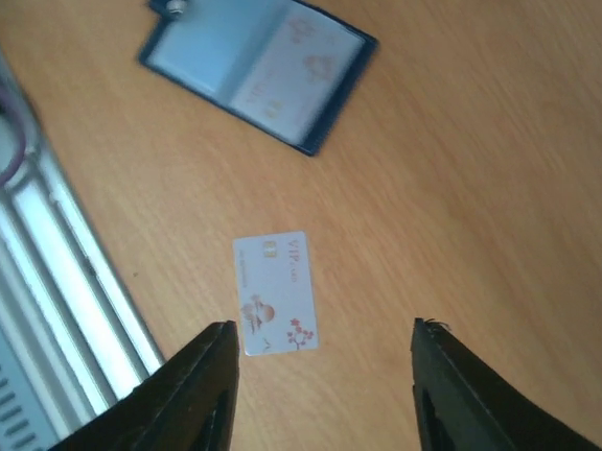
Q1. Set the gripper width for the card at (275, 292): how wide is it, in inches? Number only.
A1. 2.1

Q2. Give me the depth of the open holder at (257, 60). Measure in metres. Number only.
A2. 0.303

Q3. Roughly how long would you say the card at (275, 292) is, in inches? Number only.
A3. 3.3

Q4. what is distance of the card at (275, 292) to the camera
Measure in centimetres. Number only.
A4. 29.8

